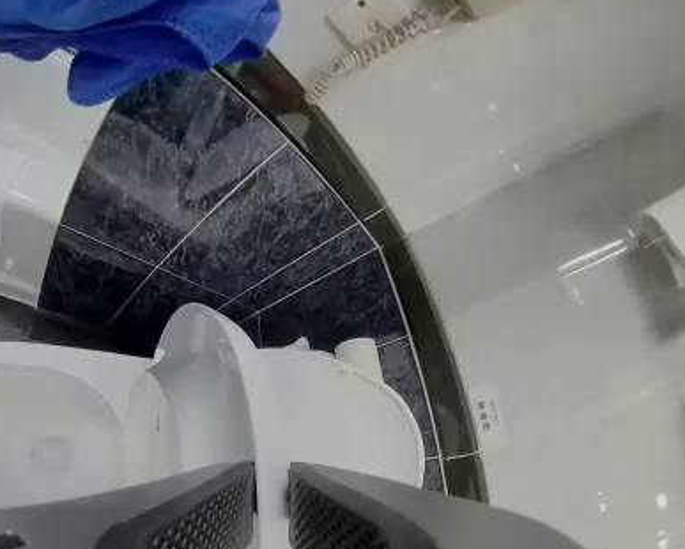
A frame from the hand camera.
Prompt: Tell me the distance between the camera and the surface at x=232, y=197.
Response: Around 45.5 cm.

Prompt: Any idea how far the surface at x=358, y=238 is from the surface at x=232, y=197?
Response: ~29.1 cm

Prompt: The surface at x=243, y=300 nearer to the lens than the surface at x=482, y=195? Reply YES or NO.
Response: NO.

Prompt: How far is the surface at x=358, y=238 from me, looking through this camera?
Response: Somewhere near 62.5 cm.

Prompt: How far is the surface at x=62, y=305 from me, looking through this camera?
Response: It's 50.5 cm away.

Prompt: At what distance from the camera does the surface at x=107, y=319 appear?
Response: It's roughly 62.0 cm from the lens.

